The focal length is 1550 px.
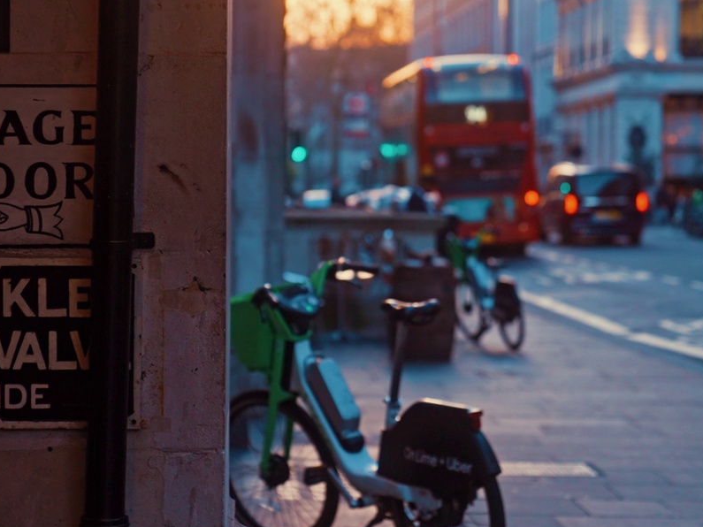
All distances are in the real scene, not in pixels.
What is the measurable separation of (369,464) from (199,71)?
2.39 metres

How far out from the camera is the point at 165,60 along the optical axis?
4000 millimetres

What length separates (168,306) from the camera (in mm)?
4033

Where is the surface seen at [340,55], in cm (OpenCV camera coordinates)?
(-39, -765, 5680)

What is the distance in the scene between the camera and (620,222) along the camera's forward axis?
116 feet

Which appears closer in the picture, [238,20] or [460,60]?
[238,20]

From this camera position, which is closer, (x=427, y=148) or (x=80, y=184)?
(x=80, y=184)

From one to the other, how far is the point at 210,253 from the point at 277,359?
7.72 feet

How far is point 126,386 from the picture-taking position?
398 cm

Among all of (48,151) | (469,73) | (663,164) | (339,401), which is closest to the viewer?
(48,151)

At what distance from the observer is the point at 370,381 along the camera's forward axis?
1217 cm

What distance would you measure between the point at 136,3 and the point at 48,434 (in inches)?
44.8

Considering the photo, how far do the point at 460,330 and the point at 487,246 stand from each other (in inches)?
648

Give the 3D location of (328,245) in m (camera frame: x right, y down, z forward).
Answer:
(-0.24, -0.19, 16.47)

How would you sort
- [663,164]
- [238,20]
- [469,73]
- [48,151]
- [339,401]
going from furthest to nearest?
[663,164]
[469,73]
[238,20]
[339,401]
[48,151]

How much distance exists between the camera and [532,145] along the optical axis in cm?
3199

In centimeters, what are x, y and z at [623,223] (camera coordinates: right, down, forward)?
(625, -92, 3548)

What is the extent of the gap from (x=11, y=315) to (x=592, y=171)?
31655 millimetres

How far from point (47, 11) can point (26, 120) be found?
29 cm

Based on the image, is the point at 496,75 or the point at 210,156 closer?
the point at 210,156

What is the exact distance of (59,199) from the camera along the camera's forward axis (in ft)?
13.2

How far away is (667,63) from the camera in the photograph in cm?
5977

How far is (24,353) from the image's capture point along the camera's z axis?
403 cm
